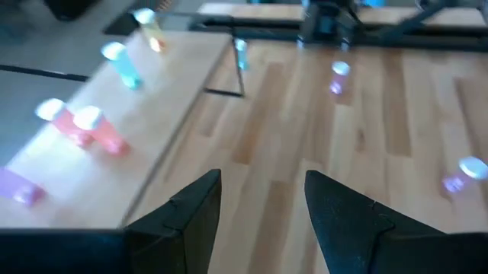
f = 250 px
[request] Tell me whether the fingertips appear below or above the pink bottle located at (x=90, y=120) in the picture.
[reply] Below
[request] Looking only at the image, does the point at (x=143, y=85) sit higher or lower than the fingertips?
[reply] Higher
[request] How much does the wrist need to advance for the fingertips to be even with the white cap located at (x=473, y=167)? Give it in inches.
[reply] Approx. 8 in
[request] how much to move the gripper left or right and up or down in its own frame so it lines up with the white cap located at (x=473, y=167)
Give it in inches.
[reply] 11 in right and 4 in down
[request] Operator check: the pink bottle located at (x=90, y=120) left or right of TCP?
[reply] Left
